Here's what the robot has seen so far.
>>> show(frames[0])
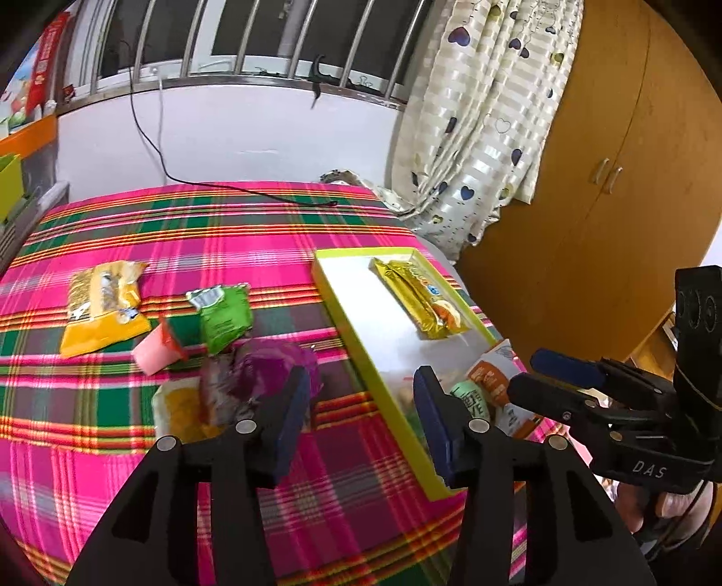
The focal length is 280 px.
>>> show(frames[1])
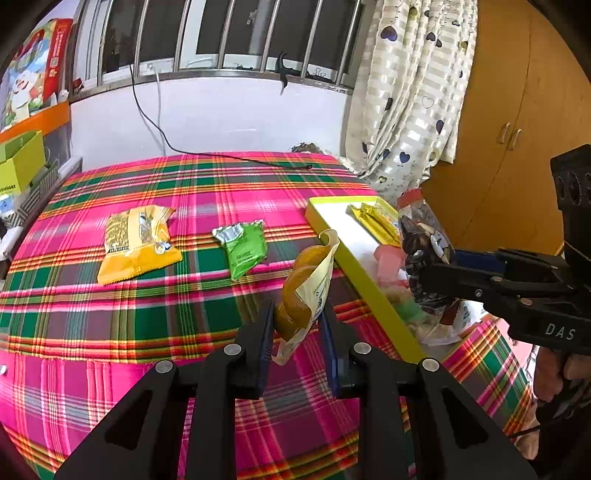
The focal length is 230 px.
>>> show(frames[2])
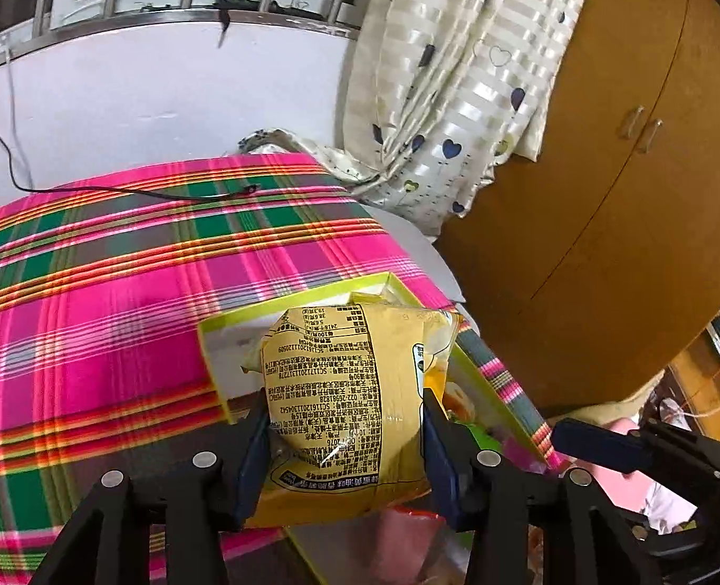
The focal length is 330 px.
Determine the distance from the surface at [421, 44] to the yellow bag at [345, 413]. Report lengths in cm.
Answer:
66.5 cm
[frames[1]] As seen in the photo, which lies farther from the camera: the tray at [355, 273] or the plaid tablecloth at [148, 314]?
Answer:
The tray, it's more distant.
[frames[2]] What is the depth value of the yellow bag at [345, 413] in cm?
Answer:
Around 9.1 cm.
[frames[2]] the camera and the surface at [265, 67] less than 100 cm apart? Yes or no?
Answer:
yes
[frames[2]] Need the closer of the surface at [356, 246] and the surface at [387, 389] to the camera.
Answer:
The surface at [387, 389], by the look of it.
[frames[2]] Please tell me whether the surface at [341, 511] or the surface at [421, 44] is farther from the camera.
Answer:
The surface at [421, 44] lies farther out.
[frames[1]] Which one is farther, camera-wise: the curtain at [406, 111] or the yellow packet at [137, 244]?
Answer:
It would be the curtain.
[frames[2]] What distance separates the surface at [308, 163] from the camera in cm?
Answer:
44.7 cm.
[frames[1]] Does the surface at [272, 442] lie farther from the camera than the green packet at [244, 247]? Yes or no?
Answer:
no
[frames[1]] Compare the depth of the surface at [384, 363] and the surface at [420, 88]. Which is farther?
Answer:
The surface at [420, 88], I'd say.
